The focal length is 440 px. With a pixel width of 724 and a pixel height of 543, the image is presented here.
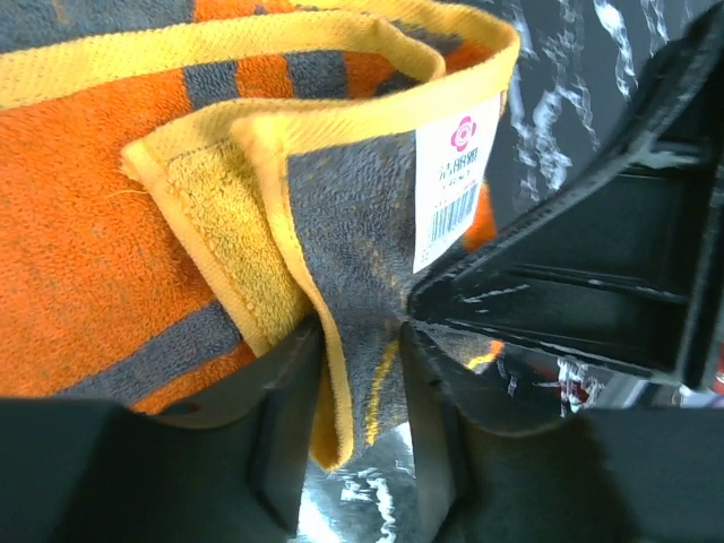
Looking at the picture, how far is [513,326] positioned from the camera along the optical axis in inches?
5.62

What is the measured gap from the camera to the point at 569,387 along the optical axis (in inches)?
11.22

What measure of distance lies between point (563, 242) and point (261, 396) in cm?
10.1

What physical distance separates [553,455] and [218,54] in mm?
121

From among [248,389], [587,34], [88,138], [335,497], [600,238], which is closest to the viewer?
[248,389]

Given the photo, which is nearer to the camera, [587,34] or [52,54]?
[52,54]

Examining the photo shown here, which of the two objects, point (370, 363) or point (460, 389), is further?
point (370, 363)

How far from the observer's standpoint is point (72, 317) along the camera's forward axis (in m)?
0.109

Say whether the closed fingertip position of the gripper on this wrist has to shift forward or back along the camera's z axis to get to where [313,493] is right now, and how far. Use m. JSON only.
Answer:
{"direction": "forward", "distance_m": 0.021}

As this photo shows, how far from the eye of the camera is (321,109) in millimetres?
103

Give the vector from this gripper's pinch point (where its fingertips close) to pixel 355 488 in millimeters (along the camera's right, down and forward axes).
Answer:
(-1, 69, 34)

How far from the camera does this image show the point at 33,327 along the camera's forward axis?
10.4 cm

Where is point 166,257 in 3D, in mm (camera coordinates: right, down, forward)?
(-53, -5, 119)

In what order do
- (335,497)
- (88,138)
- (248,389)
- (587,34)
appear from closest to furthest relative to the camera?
1. (248,389)
2. (88,138)
3. (335,497)
4. (587,34)

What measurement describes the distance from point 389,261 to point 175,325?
6.4 centimetres

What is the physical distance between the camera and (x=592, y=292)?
0.436ft

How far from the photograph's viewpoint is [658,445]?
0.032 m

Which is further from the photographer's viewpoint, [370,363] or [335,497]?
[335,497]

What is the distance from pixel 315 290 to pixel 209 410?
56 mm

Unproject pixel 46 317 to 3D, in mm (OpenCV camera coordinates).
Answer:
(-77, 10, 106)

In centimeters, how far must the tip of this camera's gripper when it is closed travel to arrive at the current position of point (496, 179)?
10.8

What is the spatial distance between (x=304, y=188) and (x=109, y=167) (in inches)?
1.94

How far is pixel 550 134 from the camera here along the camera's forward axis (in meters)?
0.228

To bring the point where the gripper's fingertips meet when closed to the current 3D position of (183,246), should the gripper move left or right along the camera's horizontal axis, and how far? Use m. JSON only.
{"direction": "left", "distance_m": 0.045}

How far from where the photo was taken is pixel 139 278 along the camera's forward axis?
116mm

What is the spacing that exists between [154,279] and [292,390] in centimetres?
5.1

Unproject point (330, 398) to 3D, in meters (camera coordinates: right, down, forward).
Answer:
(-0.011, 0.040, 0.144)
